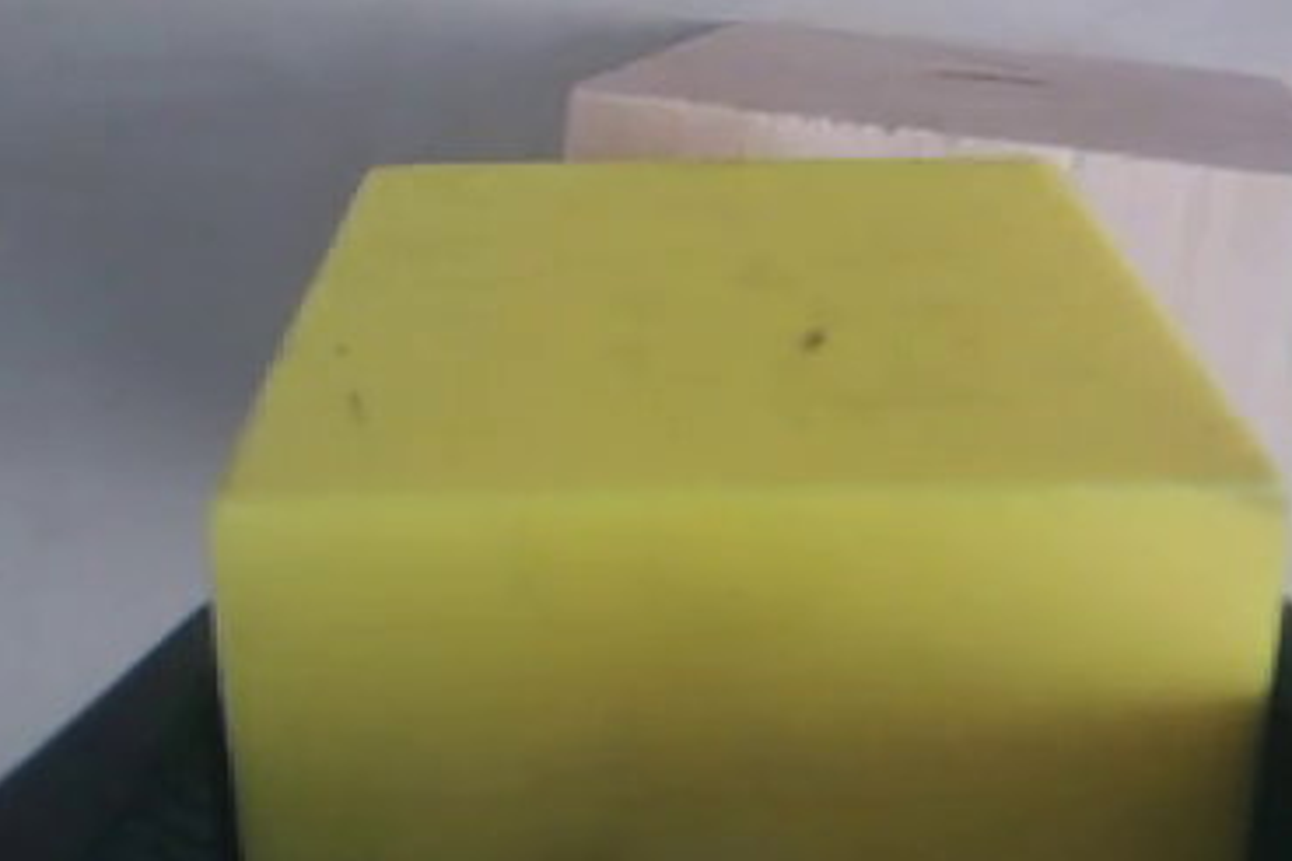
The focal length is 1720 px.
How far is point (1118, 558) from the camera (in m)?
0.09
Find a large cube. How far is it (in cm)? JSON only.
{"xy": [1146, 166], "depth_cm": 17.1}
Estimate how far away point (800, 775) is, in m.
0.09
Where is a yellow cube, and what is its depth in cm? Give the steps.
Pixel: (744, 656)
Edge pixels: (218, 651), (1276, 651)
Size in the image = 1276 - 218 = 1058 px
Real size ≈ 5.5 cm
Distance = focal length * real size / size in the image = 1720 * 5.5 / 1058 = 8.9 cm
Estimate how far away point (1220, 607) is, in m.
0.09
